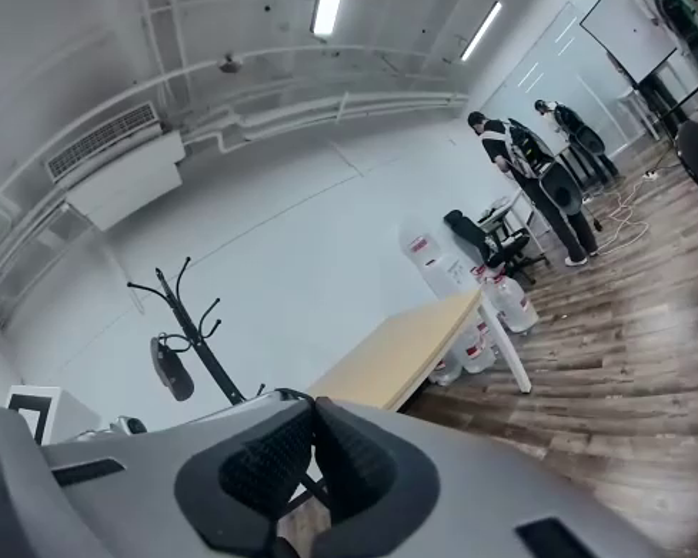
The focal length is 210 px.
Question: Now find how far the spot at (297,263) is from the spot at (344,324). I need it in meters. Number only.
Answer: 0.72

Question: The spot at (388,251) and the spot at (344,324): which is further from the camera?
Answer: spot at (388,251)

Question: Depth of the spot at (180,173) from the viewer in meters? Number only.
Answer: 1.88

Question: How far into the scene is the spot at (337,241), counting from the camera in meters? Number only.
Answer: 2.19

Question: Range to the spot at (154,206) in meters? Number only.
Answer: 1.67

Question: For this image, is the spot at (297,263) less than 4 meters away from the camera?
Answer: Yes.

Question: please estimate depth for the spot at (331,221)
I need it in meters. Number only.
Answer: 2.25

